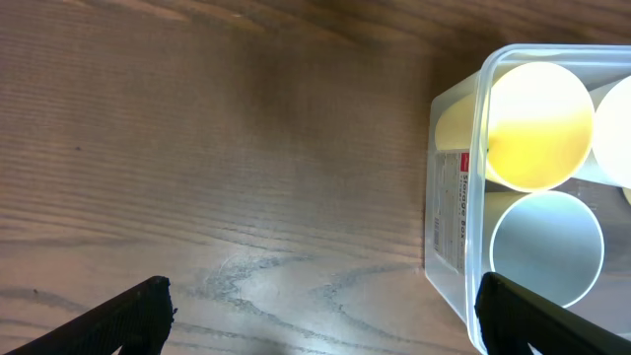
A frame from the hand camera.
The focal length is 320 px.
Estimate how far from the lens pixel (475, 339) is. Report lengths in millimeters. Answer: around 188 millimeters
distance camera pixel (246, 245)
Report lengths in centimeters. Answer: around 27.1 centimeters
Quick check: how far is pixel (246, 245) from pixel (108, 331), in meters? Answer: around 0.204 meters
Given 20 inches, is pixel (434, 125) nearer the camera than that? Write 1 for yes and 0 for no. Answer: 1
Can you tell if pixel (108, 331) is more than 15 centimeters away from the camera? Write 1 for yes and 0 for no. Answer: 0
